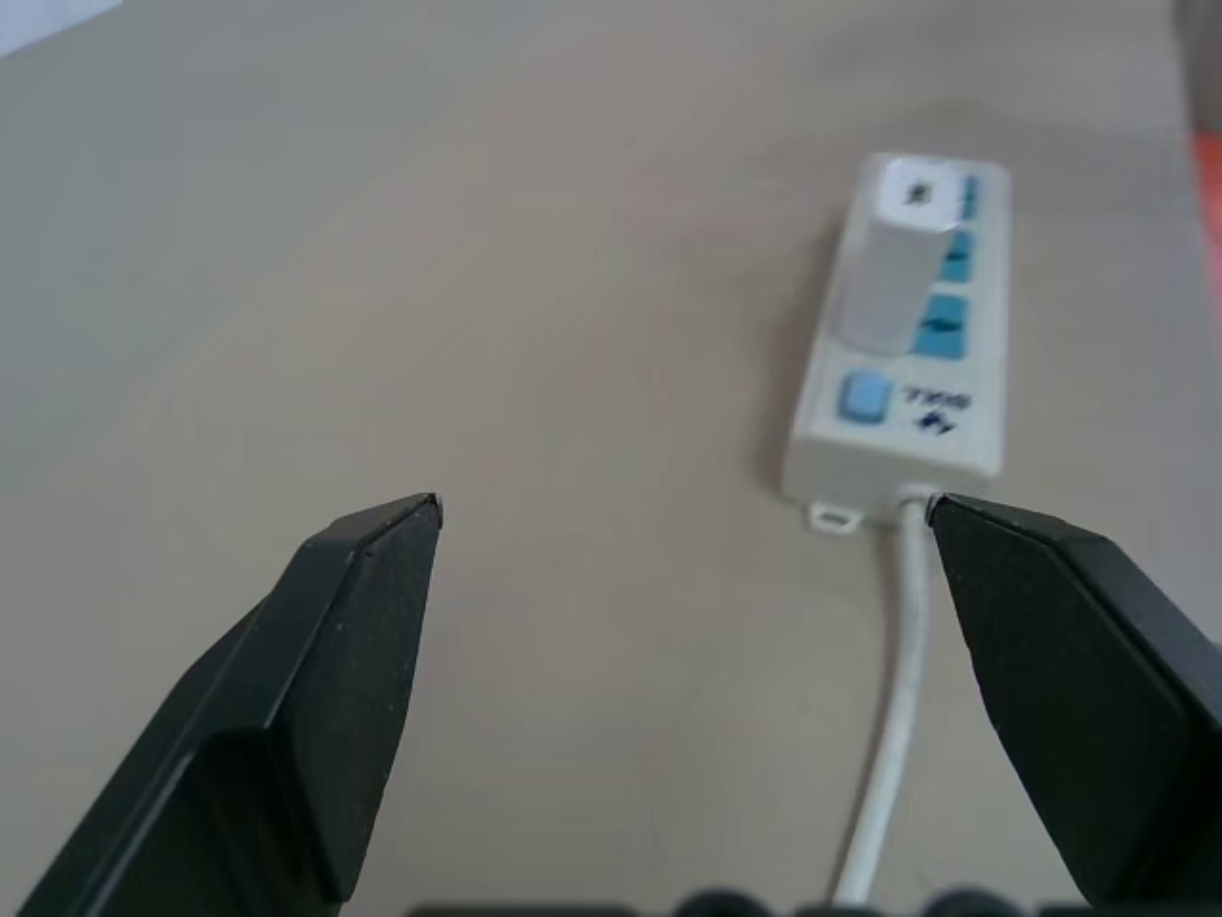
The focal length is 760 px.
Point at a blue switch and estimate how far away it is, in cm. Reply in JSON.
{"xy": [863, 390], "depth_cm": 21.9}
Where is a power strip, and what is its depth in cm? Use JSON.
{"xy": [884, 421], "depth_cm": 21.4}
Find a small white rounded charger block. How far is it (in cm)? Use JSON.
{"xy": [919, 191], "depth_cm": 20.7}
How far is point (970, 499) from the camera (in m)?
0.10
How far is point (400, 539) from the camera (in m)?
0.09
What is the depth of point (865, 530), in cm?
23.8
